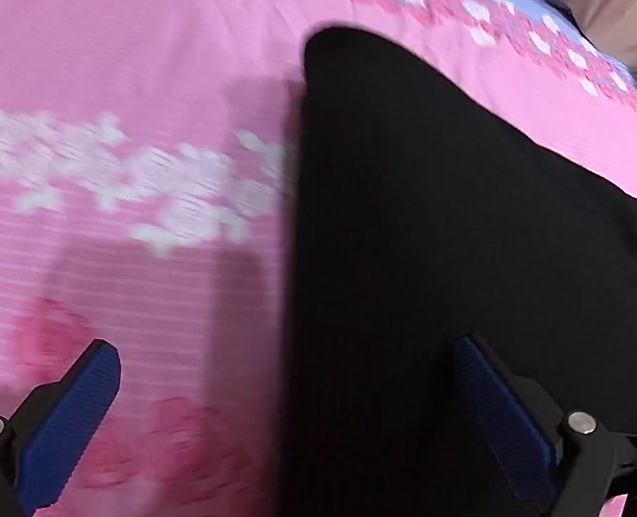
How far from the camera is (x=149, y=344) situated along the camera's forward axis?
13.0 centimetres

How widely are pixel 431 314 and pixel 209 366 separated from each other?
77 mm

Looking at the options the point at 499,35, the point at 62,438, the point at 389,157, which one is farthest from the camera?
the point at 499,35

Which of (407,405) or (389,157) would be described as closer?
(407,405)

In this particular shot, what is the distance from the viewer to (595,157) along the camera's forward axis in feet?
0.947

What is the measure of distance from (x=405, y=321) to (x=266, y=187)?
8.4cm

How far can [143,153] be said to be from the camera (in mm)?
165

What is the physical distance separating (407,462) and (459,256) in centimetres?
7.4

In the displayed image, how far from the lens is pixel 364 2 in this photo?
0.954 feet

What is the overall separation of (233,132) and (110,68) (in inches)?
3.29

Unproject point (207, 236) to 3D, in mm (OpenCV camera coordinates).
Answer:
(-43, -8, 155)

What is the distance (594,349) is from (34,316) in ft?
0.733

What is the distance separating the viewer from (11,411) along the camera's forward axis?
0.337 feet

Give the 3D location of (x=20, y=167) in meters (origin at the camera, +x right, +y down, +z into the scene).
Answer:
(-0.133, -0.038, 0.144)

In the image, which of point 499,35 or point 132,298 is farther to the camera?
point 499,35

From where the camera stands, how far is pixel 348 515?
105 mm

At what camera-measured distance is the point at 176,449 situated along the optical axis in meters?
0.117

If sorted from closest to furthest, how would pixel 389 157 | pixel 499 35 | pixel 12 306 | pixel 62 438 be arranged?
pixel 62 438 → pixel 12 306 → pixel 389 157 → pixel 499 35

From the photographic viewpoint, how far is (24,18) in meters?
0.186

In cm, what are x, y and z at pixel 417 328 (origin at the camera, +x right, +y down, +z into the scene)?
(3.2, 2.3, 13.1)

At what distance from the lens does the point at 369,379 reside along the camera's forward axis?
0.404 ft

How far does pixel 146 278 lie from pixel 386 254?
0.285ft

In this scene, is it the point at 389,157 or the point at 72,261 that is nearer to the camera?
the point at 72,261
